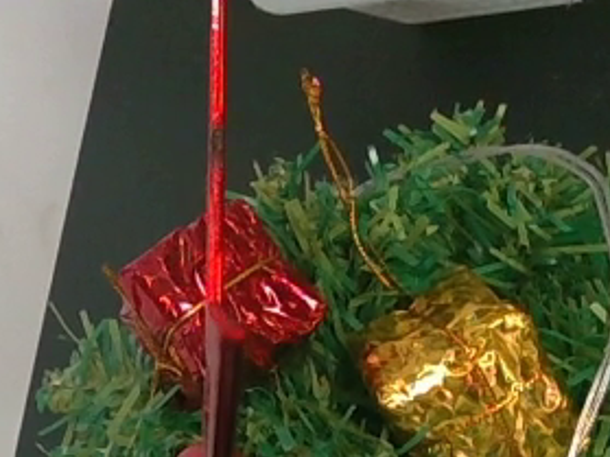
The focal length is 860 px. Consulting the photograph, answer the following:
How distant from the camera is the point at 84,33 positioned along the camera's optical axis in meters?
0.68

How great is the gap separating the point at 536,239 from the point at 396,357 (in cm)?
5.0

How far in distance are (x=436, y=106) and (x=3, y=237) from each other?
0.33 meters

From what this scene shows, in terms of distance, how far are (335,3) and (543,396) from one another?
28.9cm

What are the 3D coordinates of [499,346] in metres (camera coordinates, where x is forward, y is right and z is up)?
(0.171, 0.037, -0.023)

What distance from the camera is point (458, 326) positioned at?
6.87 inches

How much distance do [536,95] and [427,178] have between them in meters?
0.27

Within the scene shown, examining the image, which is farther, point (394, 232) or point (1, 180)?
point (1, 180)

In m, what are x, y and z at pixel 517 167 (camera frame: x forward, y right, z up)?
(0.217, 0.051, 0.015)

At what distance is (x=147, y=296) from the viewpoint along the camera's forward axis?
185 millimetres

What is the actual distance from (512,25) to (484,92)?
0.04 m

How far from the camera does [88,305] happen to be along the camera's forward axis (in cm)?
61.4

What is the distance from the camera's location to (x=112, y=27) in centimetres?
68.4

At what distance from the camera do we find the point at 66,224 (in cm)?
65.3

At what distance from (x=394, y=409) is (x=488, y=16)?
36.0 centimetres

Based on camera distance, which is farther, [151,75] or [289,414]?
[151,75]

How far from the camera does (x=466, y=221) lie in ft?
0.68

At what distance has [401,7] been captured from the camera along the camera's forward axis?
472 millimetres

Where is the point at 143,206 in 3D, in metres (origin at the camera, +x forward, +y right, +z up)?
(0.608, -0.116, 0.015)

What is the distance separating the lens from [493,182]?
0.696ft
